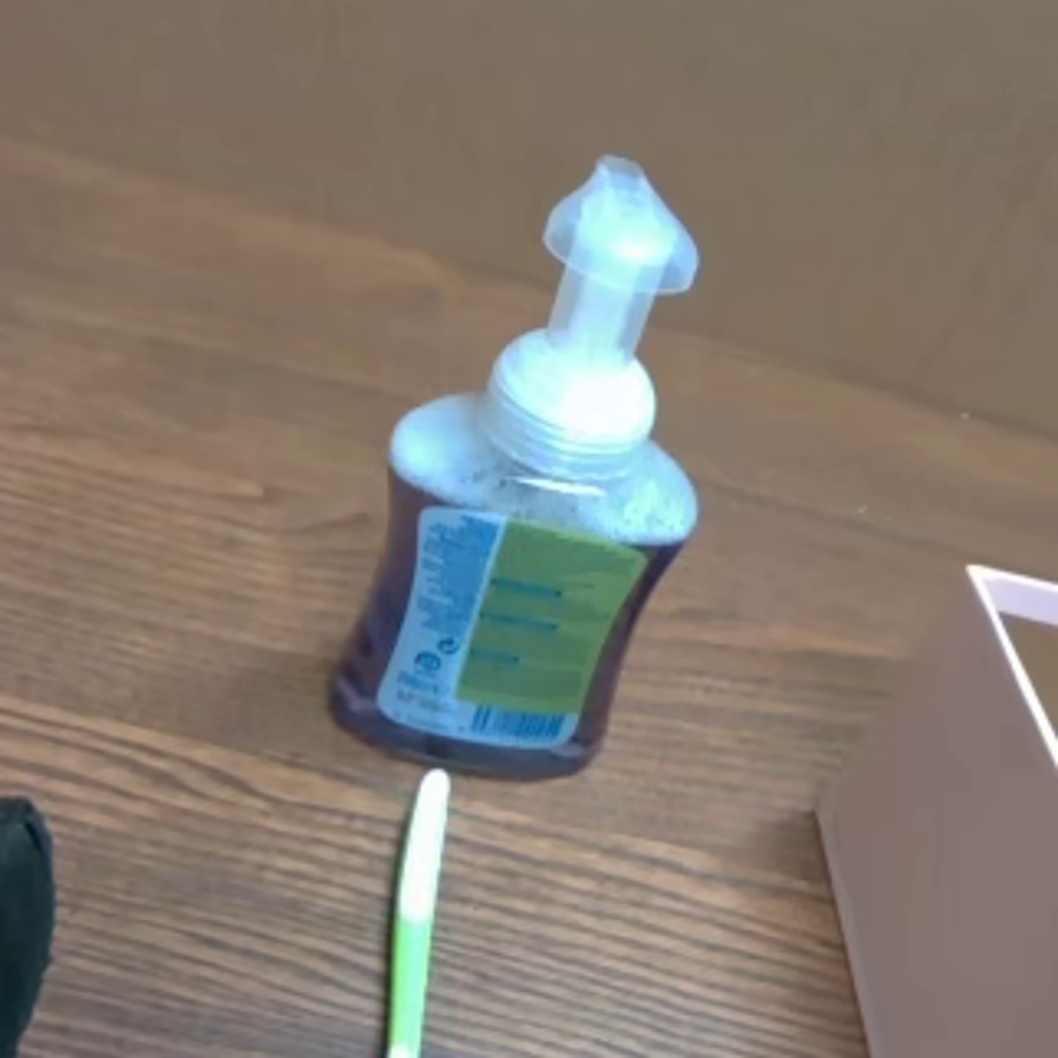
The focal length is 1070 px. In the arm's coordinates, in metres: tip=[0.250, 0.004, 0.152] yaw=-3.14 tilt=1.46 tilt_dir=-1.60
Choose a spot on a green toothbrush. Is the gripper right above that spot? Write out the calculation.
Green toothbrush: at (428, 816)
Where the gripper would land: below the picture
Gap right in the picture ≈ 0.005 m
Gap up in the picture ≈ 0.127 m
Picture right, in the arm's axes = (cos(yaw), sin(yaw)) = (cos(-3.14), sin(-3.14)) = (-1.000, -0.002)
Picture up, in the arm's axes = (-sin(yaw), cos(yaw)) = (0.002, -1.000)
Move = gap right × picture right + gap up × picture up = 0.005 × (-1.000, -0.002) + 0.127 × (0.002, -1.000) = (-0.005, -0.127) m
New position = tip + move = (0.250, 0.004) + (-0.005, -0.127) = (0.245, -0.123) m
Distance to move = √((-0.005)² + (-0.127)²) = 0.127 m
Lined up (within 0.02 m)? 0.127 ≥ 0.02, so no
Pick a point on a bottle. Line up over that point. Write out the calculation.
Bottle: at (537, 491)
Where the gripper would land: below the picture
Gap right in the picture ≈ 0.008 m
Gap up in the picture ≈ 0.152 m
Picture right, in the arm's axes = (cos(yaw), sin(yaw)) = (cos(-3.14), sin(-3.14)) = (-1.000, -0.002)
Picture up, in the arm's axes = (-sin(yaw), cos(yaw)) = (0.002, -1.000)
Move = gap right × picture right + gap up × picture up = 0.008 × (-1.000, -0.002) + 0.152 × (0.002, -1.000) = (-0.008, -0.152) m
New position = tip + move = (0.250, 0.004) + (-0.008, -0.152) = (0.242, -0.148) m
Distance to move = √((-0.008)² + (-0.152)²) = 0.152 m
Lined up to begin with (within 0.02 m)? 0.152 ≥ 0.02, so no
